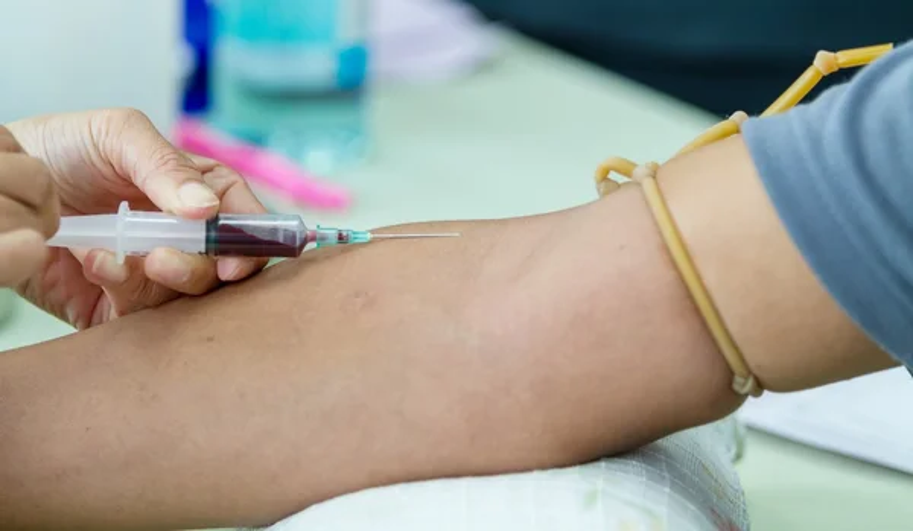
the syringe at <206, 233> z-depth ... 64.5 centimeters.
